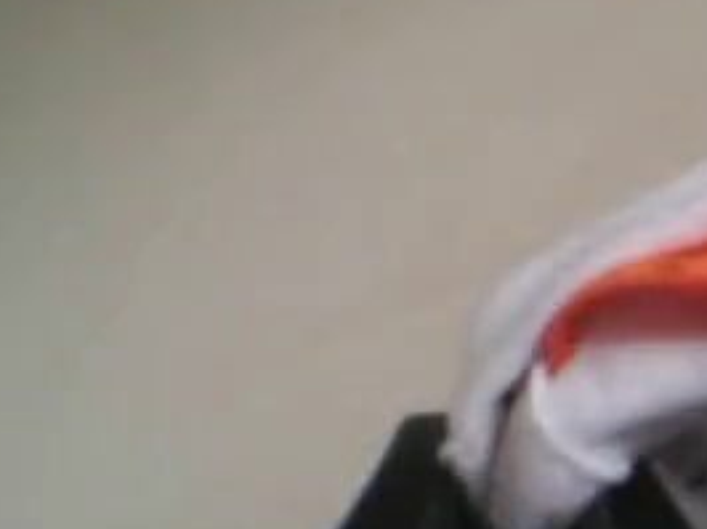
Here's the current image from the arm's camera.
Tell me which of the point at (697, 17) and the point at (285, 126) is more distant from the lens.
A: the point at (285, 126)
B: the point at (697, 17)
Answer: A
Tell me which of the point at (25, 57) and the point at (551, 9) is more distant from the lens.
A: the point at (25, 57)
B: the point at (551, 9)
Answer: A
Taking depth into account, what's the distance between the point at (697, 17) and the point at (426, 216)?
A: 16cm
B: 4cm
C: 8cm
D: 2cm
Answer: C
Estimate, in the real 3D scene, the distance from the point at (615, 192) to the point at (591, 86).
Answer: 3cm
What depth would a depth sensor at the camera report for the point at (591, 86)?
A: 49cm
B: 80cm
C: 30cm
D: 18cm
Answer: C
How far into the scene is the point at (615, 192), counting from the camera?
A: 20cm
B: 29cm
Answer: B
